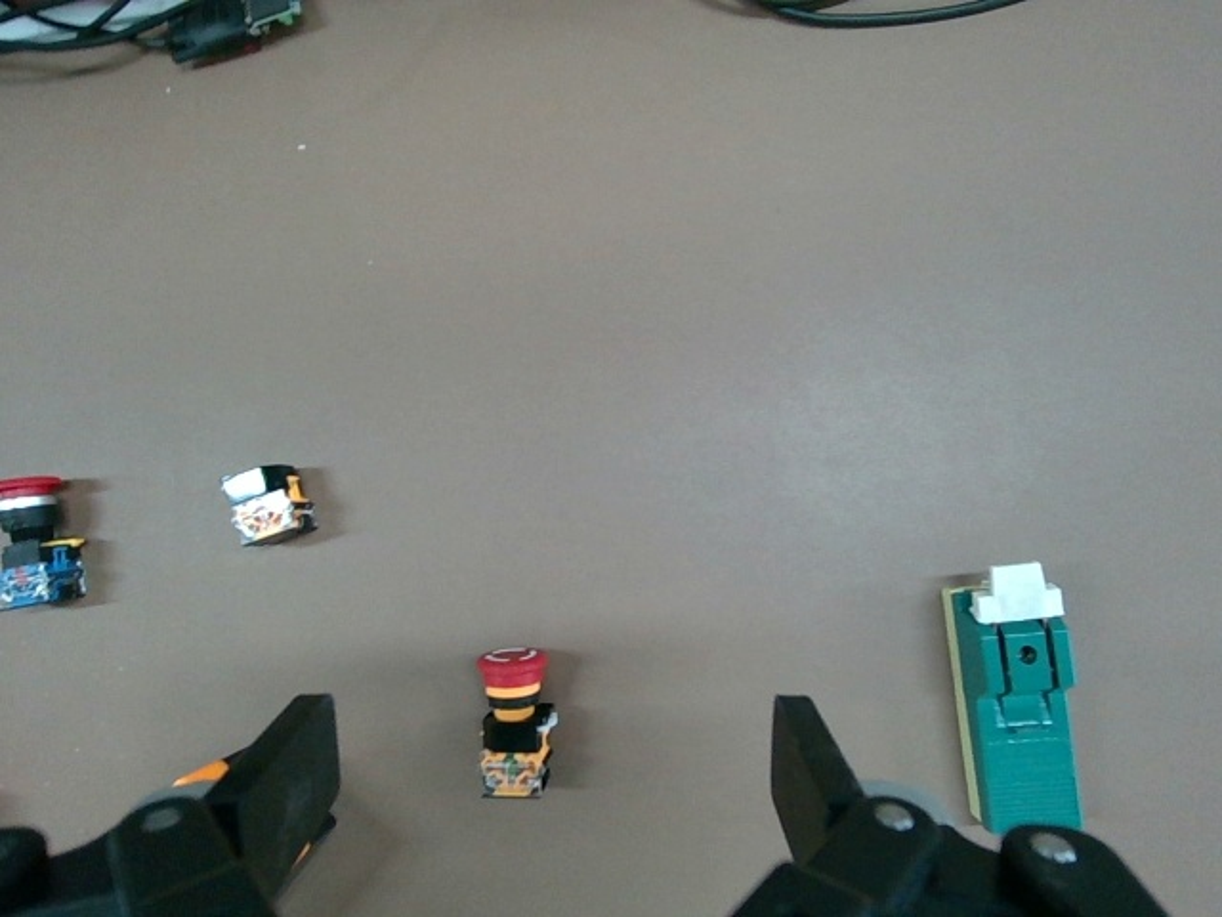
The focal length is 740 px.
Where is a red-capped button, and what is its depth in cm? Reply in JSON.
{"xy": [516, 667], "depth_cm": 39.3}
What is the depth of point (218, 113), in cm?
47.4
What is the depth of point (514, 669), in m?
0.39
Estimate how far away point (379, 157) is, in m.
0.46
